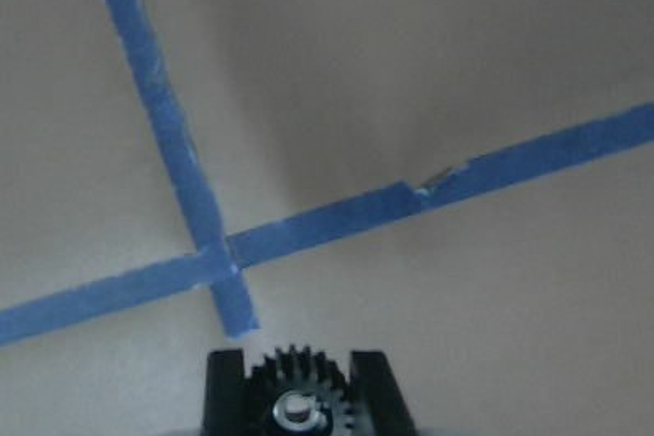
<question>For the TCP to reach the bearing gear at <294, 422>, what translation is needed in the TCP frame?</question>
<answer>0.1 cm left; 0.0 cm down; 0.7 cm back</answer>
